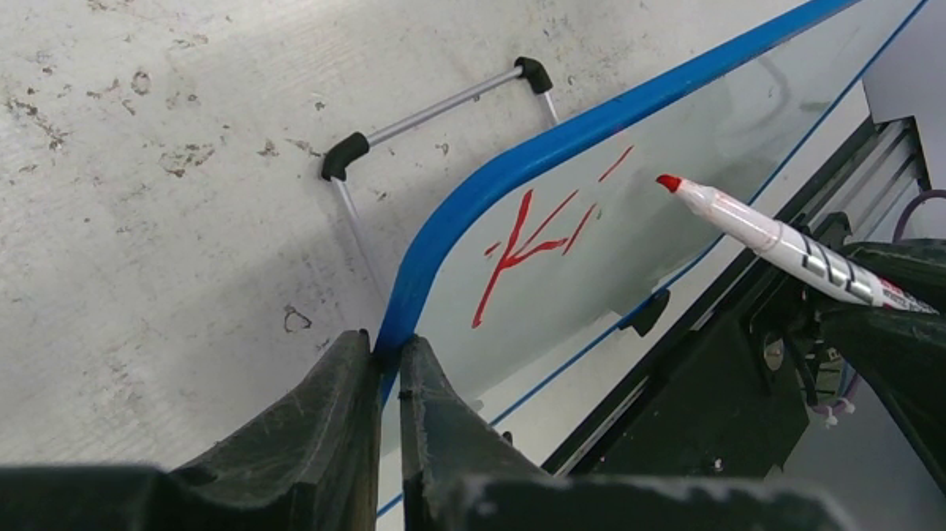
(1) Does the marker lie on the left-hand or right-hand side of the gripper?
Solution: Right
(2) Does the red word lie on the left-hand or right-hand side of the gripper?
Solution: Right
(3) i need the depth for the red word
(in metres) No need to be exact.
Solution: 0.16 m
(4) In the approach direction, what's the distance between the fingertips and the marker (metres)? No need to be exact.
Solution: 0.03 m
